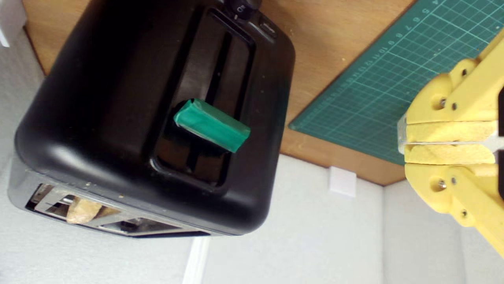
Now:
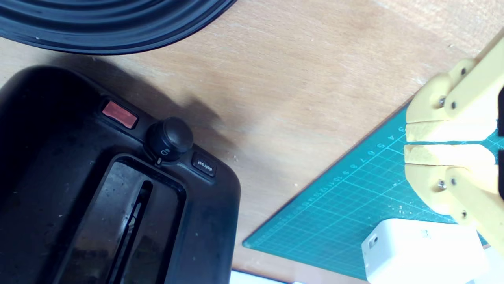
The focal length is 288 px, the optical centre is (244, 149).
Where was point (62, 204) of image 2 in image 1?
[178, 34]
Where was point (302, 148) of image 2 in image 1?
[353, 17]
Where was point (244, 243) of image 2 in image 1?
[290, 125]
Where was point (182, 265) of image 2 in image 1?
[255, 95]
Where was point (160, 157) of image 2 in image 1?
[236, 14]
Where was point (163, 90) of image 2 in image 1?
out of view
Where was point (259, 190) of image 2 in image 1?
[309, 67]
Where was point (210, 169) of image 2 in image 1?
[273, 31]
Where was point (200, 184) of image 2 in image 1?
[266, 42]
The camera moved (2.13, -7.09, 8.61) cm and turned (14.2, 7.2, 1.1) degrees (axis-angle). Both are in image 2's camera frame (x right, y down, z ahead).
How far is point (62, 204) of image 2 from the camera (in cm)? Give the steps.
Match in image 1: (178, 34)
Lens distortion: small
Corrected for the turn = (178, 34) rotated by (-14.2, -7.2, -1.1) degrees = (143, 110)
Shift in y = 110 - 204 = -94 px
Pixels from centre = 110 - 149 = -39 px
Depth = (focal length × move down - pixels from centre × move ahead) / shift = (288 × (-7.09) - (-39) × 8.61) / (-94) = (-2041.92 - (-335.79)) / (-94) = -1706.13 / (-94) = 18.2 cm
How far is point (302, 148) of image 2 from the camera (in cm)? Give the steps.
Match in image 1: (353, 17)
Lens distortion: small
Corrected for the turn = (353, 17) rotated by (-14.2, -7.2, -1.1) degrees = (305, 98)
Shift in y = 98 - 148 = -50 px
Pixels from centre = 98 - 149 = -51 px
Depth = (focal length × move down - pixels from centre × move ahead) / shift = (288 × (-7.09) - (-51) × 8.61) / (-50) = (-2041.92 - (-439.11)) / (-50) = -1602.81 / (-50) = 32.1 cm
